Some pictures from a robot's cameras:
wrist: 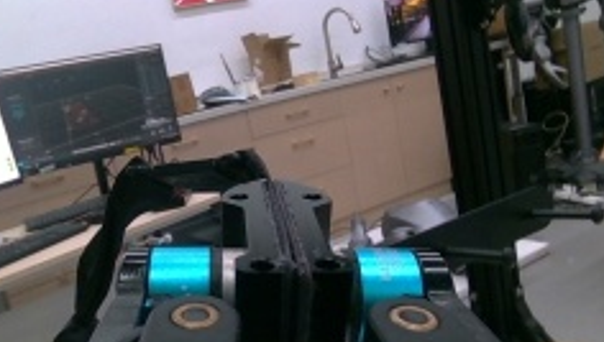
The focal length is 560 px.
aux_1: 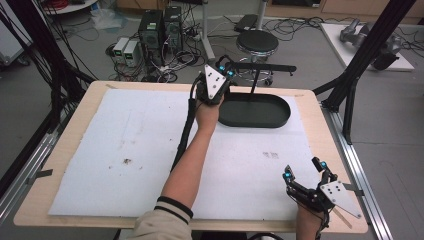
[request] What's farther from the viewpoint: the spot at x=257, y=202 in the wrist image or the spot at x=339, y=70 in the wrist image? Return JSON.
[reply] {"value": "spot at x=339, y=70 in the wrist image"}
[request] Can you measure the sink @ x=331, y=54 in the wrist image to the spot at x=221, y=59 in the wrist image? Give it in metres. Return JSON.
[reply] {"value_m": 0.75}
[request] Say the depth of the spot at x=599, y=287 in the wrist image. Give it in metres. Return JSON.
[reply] {"value_m": 2.09}
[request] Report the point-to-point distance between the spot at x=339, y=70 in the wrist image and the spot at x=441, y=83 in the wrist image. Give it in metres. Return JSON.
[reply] {"value_m": 2.41}
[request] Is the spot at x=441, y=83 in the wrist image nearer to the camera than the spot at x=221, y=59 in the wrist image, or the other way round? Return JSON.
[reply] {"value": "spot at x=441, y=83 in the wrist image"}
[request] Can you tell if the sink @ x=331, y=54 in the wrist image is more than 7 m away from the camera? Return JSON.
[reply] {"value": false}
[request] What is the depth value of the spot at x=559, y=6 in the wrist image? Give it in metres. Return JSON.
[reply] {"value_m": 3.28}
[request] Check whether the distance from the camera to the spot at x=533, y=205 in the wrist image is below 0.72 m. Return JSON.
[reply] {"value": true}
